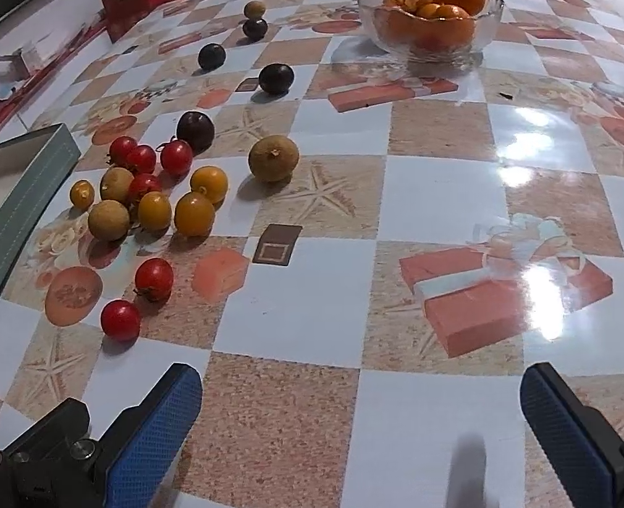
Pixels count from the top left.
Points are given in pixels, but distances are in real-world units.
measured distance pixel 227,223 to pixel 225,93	6 in.
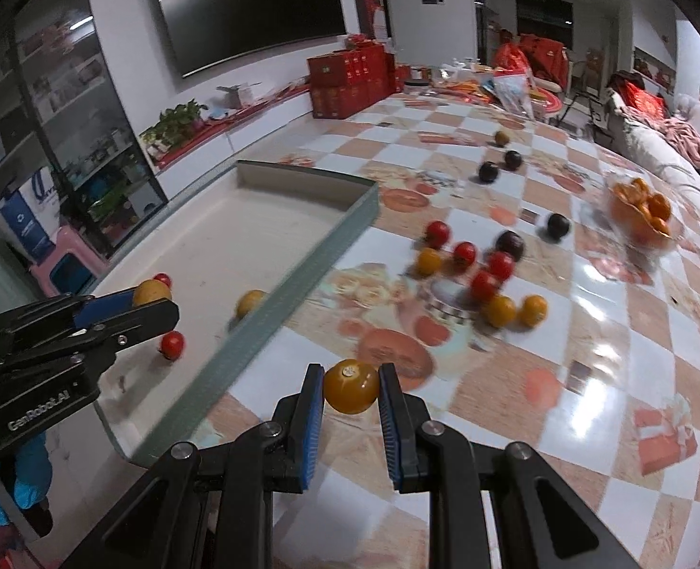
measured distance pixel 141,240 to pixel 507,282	14 in.
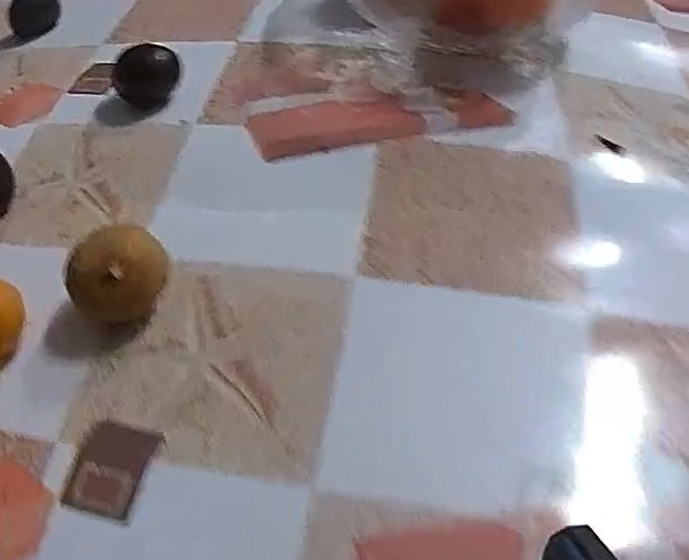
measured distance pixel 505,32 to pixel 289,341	6 in.
